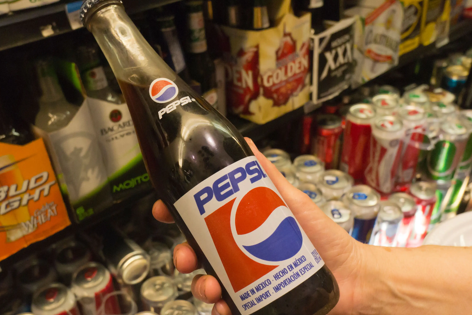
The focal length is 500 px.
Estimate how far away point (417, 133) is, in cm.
78.7
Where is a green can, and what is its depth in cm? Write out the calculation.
Pixel: (447, 150)
Edge pixels: (437, 179), (459, 120)
Span in the image = sqrt((459 - 437)^2 + (179 - 120)^2) = 63 px
True span ≈ 10.0 cm
Depth = focal length * true span / span in the image = 500 * 10.0 / 63 = 79.4 cm
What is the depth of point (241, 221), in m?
0.382
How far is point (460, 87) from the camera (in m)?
0.949
